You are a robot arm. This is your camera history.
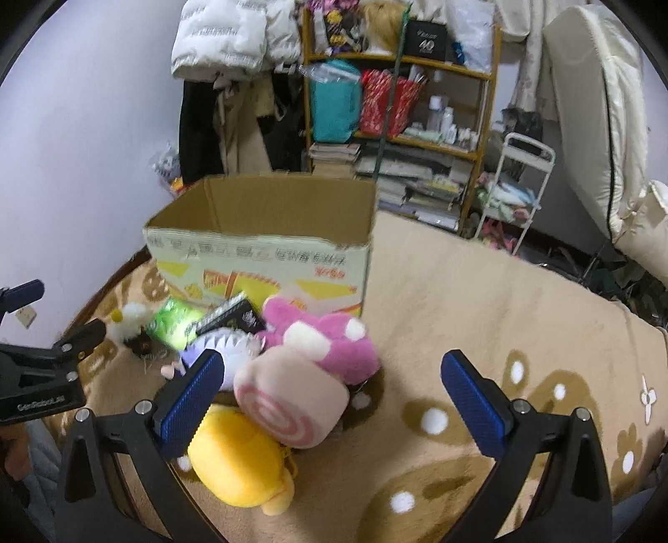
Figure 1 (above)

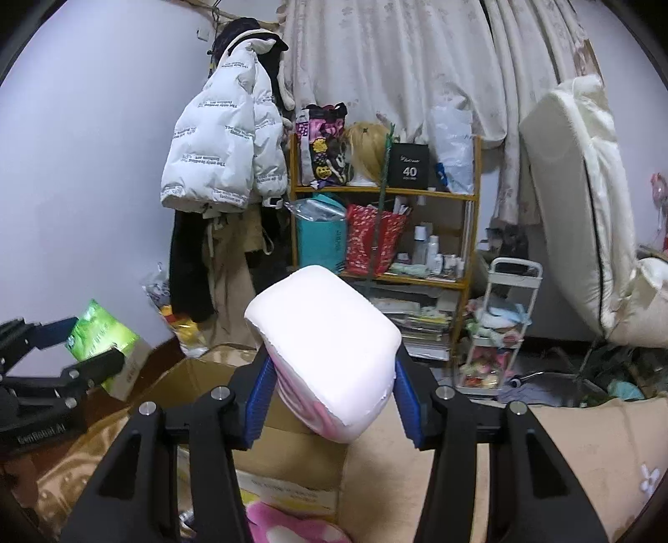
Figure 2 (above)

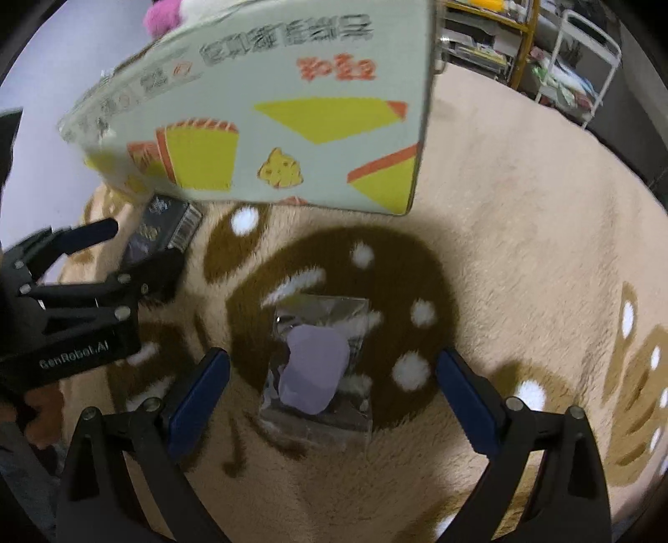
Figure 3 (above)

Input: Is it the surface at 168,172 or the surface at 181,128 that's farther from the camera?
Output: The surface at 168,172
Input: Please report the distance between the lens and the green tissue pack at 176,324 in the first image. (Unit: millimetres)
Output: 235mm
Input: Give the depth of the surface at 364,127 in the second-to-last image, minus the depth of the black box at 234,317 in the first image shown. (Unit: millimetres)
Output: 605mm
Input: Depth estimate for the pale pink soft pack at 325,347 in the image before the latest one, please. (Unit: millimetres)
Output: 96mm
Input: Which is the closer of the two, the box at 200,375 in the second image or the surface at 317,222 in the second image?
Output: The box at 200,375 in the second image
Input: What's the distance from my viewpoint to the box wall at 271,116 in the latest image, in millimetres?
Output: 83mm
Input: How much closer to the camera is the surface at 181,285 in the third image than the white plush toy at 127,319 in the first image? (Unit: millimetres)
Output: 77mm
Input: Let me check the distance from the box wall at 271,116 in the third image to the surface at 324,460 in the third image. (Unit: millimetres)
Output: 153mm
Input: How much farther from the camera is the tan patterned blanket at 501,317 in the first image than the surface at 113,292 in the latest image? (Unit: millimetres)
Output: 205mm
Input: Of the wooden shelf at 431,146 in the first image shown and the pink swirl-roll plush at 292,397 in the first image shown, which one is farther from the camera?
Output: The wooden shelf
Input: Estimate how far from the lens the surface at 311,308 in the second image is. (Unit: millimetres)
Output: 108mm
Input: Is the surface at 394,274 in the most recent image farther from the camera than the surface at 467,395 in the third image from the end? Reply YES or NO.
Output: YES
